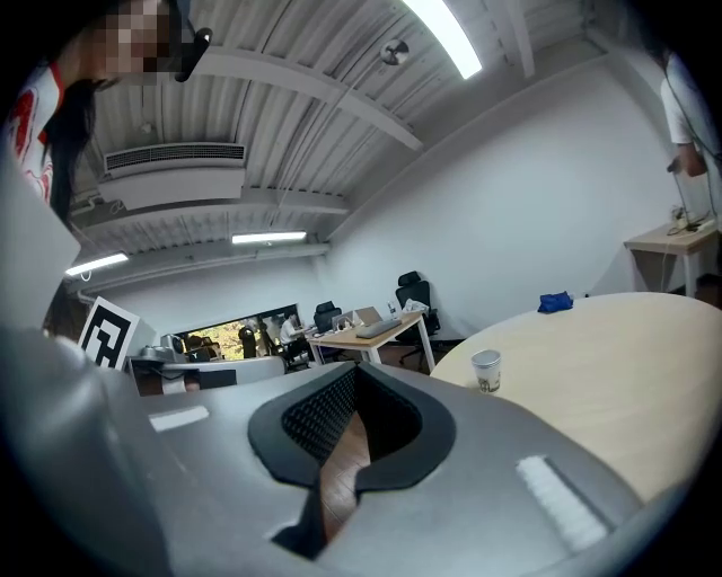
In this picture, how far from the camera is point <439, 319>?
203.4 cm

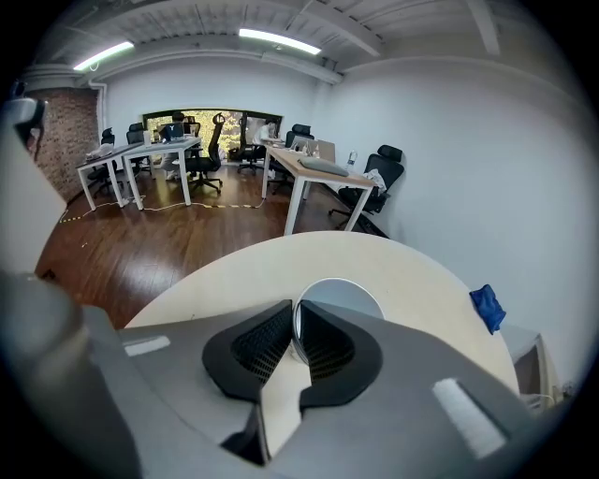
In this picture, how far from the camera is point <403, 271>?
26.3 cm

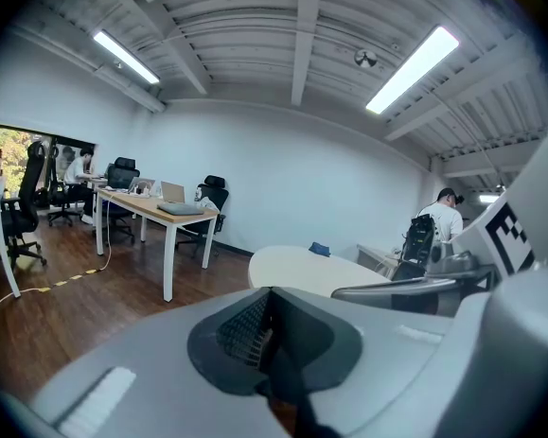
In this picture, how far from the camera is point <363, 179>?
193.2 cm

